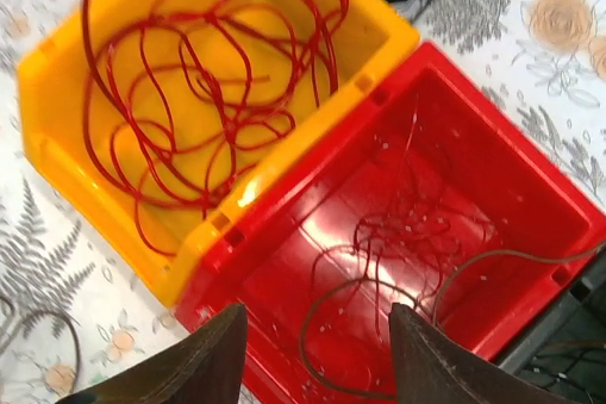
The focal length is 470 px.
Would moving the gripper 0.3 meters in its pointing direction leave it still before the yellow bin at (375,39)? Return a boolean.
false
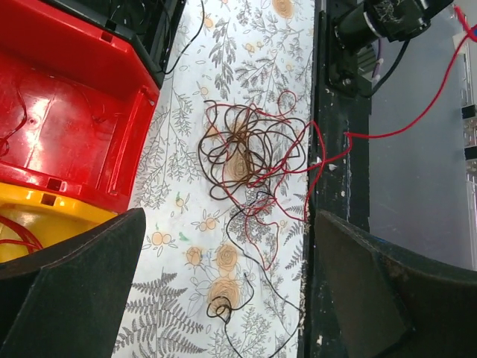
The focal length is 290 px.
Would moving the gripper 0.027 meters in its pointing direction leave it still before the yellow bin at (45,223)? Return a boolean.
true
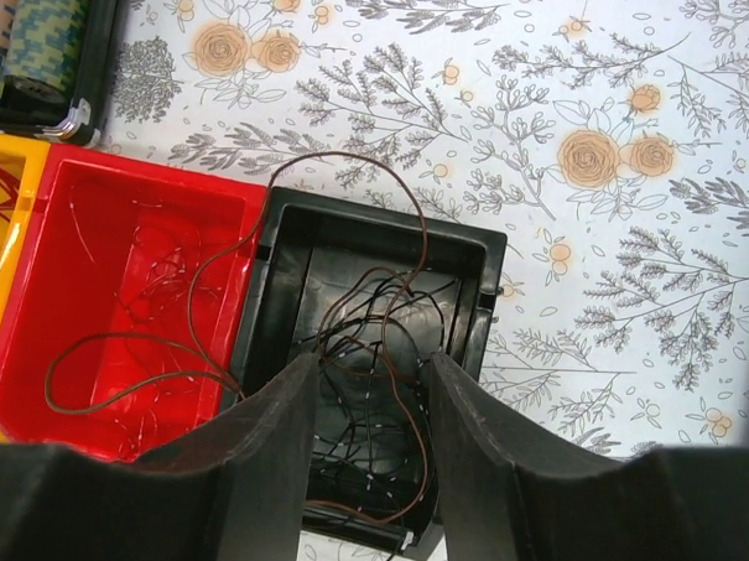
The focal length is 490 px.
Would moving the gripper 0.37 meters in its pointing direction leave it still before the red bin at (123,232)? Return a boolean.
false
